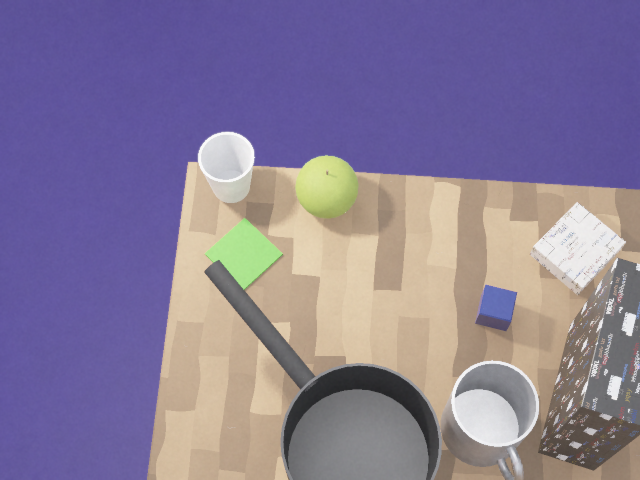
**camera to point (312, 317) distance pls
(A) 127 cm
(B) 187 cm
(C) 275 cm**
A

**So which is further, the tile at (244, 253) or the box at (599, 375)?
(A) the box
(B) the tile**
B

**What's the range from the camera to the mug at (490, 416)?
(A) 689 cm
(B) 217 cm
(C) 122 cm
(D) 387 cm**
C

